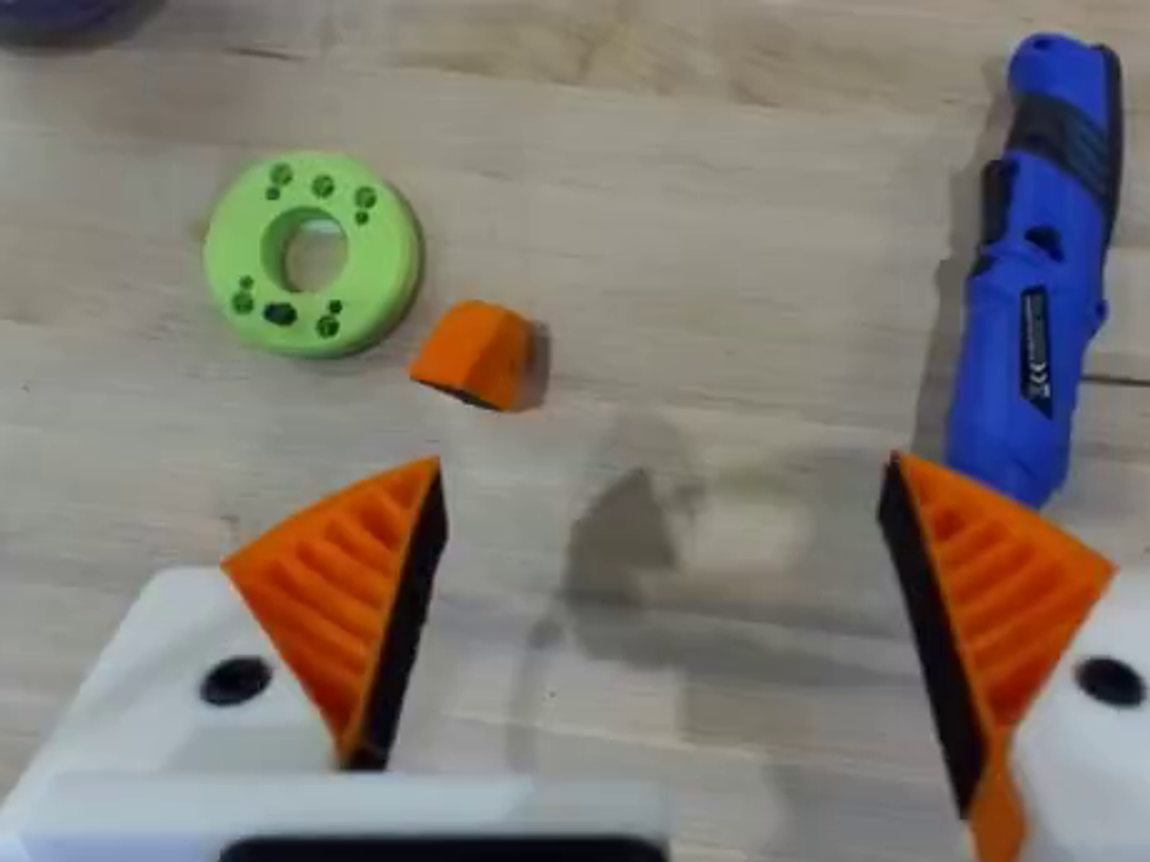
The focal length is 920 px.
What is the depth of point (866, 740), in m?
0.385
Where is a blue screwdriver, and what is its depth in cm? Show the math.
Location: (1041, 278)
Edges: (975, 255), (1102, 282)
Apparent size = sqrt((1102 - 975)^2 + (282 - 255)^2) = 130 px
Real size ≈ 4.9 cm
Depth = focal length * real size / apparent size = 920 * 4.9 / 130 = 34.7 cm
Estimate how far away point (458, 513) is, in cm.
39.9
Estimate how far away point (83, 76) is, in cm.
42.1
